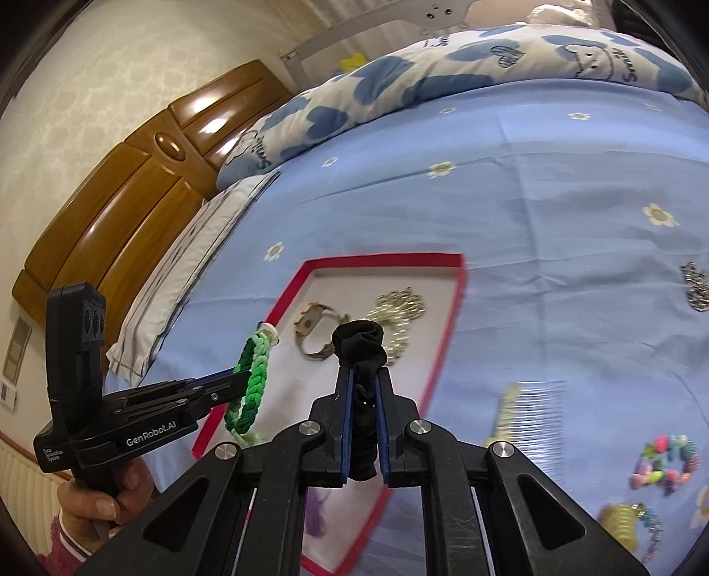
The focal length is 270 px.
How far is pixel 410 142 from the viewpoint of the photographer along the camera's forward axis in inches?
19.19

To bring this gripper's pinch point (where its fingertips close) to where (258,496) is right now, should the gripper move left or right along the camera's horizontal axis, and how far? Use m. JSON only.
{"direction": "left", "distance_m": 0.024}

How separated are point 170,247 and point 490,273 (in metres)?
1.03

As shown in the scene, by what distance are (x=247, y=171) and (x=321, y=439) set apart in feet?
3.35

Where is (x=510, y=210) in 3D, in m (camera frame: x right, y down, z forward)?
(0.171, -0.107, 0.266)

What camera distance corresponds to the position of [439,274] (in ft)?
0.87

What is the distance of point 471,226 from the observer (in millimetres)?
283

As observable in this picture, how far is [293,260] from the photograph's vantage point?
0.42 meters

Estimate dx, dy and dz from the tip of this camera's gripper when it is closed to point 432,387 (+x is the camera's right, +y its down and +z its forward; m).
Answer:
(0.052, 0.026, 0.064)

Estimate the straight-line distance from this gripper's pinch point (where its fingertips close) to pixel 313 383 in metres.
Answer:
0.14

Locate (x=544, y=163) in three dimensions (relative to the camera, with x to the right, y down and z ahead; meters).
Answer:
(0.254, -0.195, 0.278)

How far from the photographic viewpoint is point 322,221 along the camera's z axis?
0.45 metres

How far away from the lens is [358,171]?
50.8 centimetres

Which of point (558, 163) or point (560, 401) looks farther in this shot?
point (558, 163)

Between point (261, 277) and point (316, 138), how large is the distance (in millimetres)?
587

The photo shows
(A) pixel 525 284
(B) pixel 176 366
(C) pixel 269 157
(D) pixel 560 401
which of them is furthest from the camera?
(C) pixel 269 157

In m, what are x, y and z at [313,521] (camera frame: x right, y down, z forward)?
(-0.038, 0.171, 0.163)

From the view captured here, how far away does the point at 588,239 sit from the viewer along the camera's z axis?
0.20m

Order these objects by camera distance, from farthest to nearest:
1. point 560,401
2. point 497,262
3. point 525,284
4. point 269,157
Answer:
point 269,157 > point 497,262 > point 525,284 > point 560,401

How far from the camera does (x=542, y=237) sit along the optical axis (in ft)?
0.74

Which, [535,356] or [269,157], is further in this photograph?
[269,157]

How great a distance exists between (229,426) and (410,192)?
1.223 feet

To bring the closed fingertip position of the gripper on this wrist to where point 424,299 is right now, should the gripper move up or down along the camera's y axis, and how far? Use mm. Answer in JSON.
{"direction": "up", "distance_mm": 41}

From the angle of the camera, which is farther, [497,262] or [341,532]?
[497,262]

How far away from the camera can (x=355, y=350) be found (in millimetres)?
126

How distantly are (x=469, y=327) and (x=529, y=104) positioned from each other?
56.3cm

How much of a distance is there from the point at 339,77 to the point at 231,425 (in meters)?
1.07
